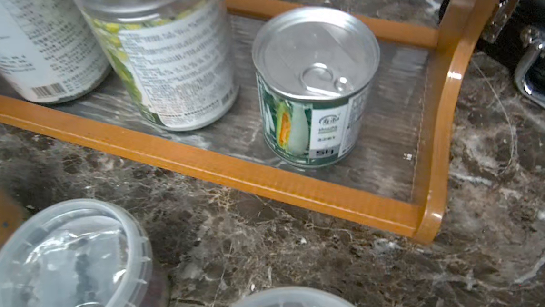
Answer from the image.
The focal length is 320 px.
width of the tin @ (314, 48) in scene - 6.5 cm
